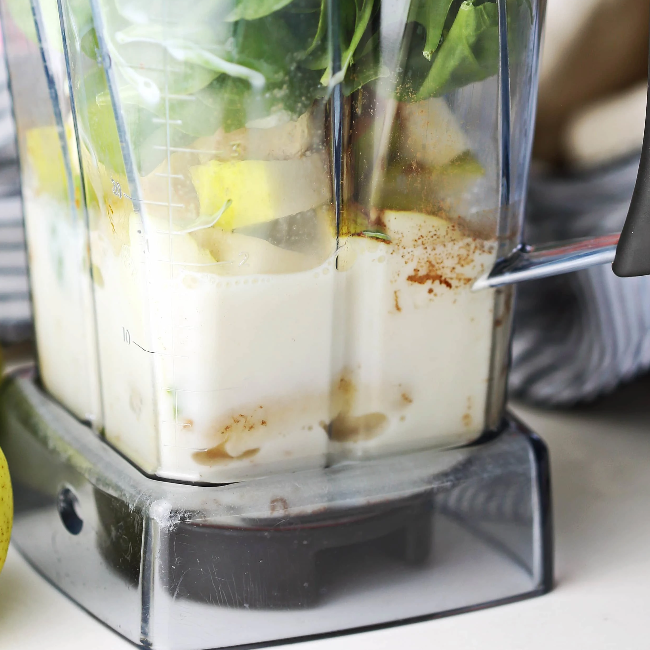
true distance the white almond milk near (276,348) to the blender base near (276,536) = 5.3 cm
the white almond milk near (276,348) z-depth = 61.4 cm
real length of the blender base near (276,536) = 15.3 cm
length of the white almond milk near (276,348) = 12.7 cm
